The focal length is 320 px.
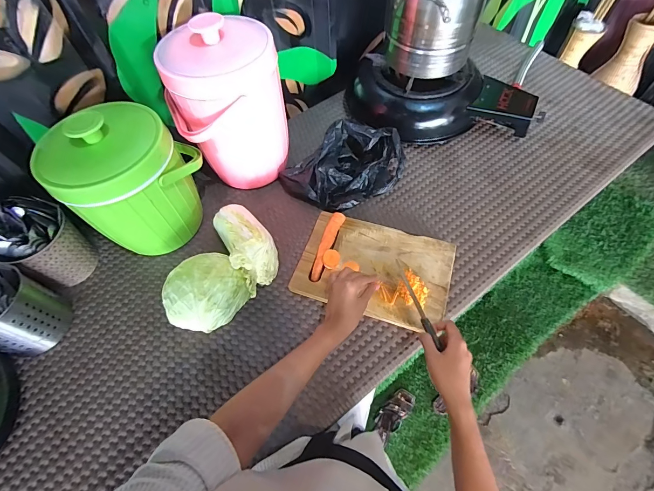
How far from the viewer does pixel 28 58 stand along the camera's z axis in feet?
1.839

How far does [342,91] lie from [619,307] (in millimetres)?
1590

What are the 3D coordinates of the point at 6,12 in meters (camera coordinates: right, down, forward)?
(-0.505, -0.367, 0.507)

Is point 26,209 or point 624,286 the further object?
point 624,286

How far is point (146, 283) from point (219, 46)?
0.498 m

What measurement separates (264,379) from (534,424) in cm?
131.7

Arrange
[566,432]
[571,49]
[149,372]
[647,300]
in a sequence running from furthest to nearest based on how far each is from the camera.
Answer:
[571,49] > [647,300] > [566,432] > [149,372]

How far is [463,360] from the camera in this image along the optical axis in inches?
18.35

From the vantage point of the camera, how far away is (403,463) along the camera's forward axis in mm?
1213

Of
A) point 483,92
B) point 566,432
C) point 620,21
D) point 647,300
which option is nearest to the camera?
point 483,92

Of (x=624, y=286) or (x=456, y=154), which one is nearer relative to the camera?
(x=456, y=154)

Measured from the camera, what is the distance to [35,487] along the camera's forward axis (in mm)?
507

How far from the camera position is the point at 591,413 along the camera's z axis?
1.269 meters

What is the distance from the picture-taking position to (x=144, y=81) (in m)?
0.674

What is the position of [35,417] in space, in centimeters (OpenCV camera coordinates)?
(-50.7, 30.0, 56.2)

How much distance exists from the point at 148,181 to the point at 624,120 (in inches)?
46.42

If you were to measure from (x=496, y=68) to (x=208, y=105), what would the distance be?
90.8 centimetres

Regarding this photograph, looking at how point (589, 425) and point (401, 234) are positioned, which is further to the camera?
point (589, 425)

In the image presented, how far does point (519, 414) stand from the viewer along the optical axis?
127.4 centimetres

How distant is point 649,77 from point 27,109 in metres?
2.660

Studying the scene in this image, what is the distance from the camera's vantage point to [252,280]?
0.612 meters

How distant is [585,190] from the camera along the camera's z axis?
2.490ft

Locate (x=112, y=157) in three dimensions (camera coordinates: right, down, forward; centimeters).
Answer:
(-36.5, -14.9, 55.0)
